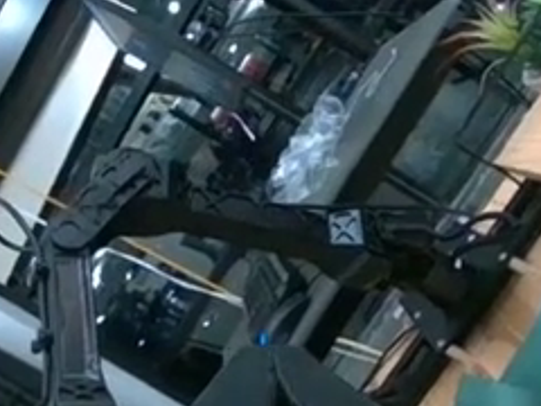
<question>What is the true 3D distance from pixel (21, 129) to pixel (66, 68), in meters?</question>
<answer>roughly 0.35 meters</answer>
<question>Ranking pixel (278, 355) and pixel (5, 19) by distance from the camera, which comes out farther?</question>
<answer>pixel (5, 19)</answer>
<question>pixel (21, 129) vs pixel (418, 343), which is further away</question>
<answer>pixel (21, 129)</answer>
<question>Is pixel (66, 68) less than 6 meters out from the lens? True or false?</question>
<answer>true</answer>
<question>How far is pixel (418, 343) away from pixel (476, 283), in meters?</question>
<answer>roughly 0.10 meters</answer>
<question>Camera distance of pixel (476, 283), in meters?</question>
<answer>roughly 0.78 meters</answer>
